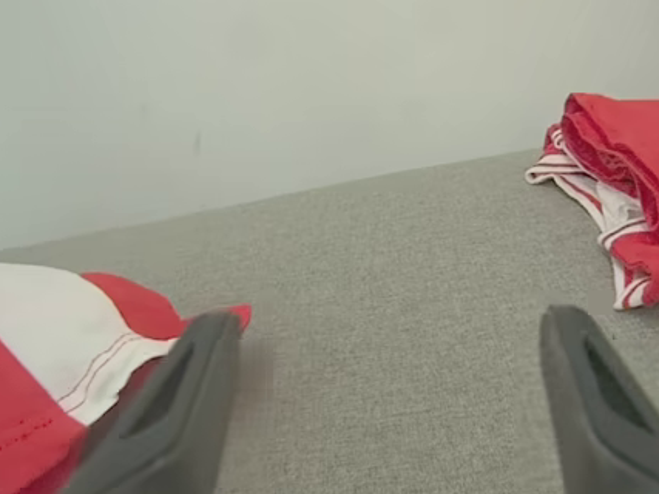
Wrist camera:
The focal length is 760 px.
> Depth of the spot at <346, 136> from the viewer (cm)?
approx. 63 cm
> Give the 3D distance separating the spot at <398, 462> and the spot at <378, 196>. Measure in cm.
approx. 23 cm
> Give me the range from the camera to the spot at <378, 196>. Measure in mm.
approx. 440 mm
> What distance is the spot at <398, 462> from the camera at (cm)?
approx. 24 cm
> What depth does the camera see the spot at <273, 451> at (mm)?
approx. 256 mm
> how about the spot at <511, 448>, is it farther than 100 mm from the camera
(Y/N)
Y
